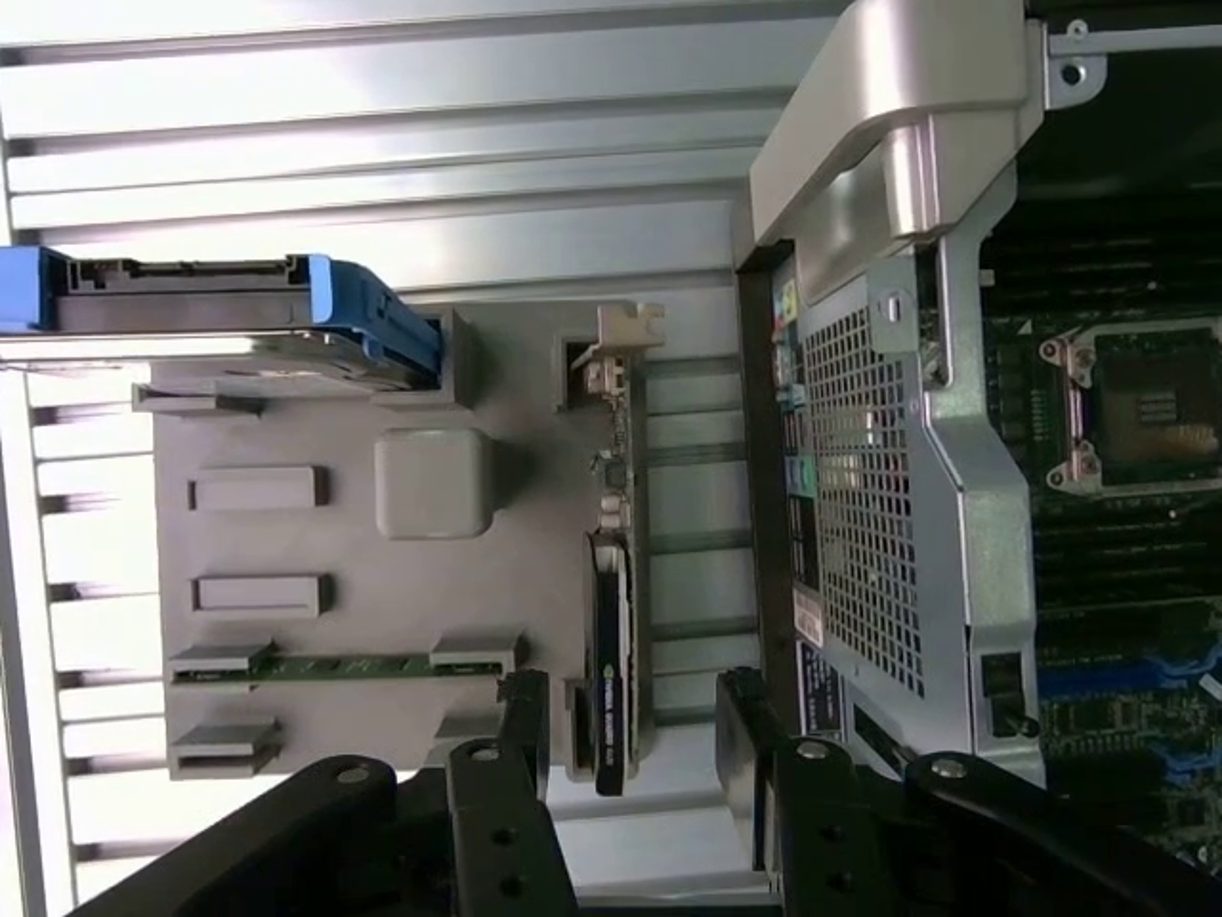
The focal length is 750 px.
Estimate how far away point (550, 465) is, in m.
0.336
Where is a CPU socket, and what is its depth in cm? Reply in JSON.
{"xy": [1142, 381], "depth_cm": 32.3}
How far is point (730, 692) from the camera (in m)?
0.138
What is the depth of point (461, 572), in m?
0.335
